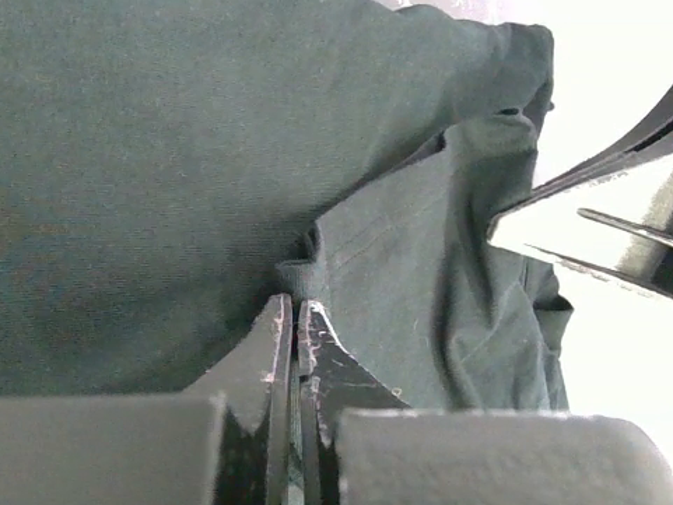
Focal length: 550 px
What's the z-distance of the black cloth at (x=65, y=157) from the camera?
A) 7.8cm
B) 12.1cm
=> B
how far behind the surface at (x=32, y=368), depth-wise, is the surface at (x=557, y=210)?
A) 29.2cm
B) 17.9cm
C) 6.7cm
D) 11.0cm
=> D
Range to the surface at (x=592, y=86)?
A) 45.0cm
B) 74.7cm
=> A
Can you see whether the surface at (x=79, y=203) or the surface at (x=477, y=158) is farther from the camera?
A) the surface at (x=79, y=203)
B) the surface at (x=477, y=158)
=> B
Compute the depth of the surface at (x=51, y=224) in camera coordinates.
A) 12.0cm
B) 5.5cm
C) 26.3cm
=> A
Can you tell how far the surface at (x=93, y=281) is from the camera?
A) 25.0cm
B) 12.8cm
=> B
